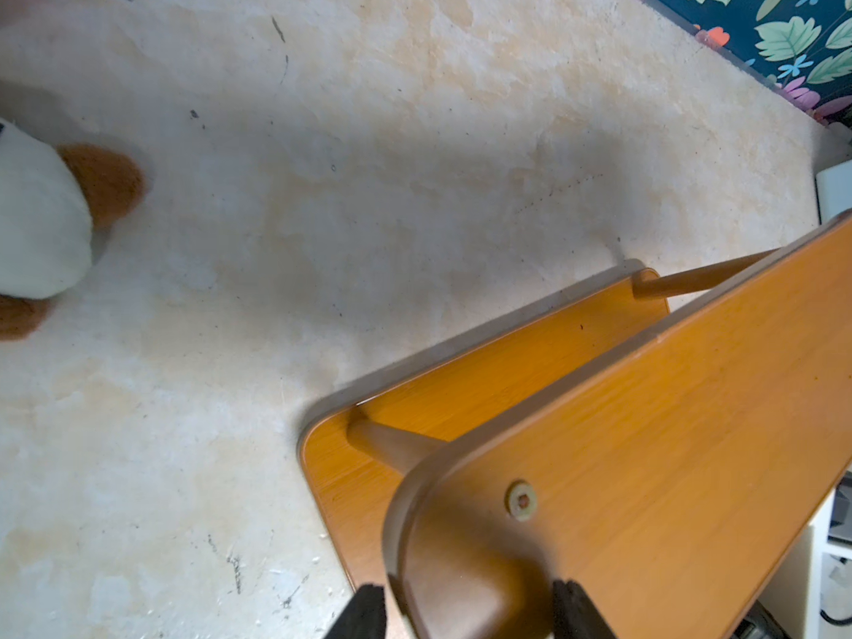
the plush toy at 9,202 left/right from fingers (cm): 15.1 to the left
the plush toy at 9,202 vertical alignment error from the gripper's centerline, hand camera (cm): 7.4 up
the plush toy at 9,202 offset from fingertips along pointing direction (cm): 8.0
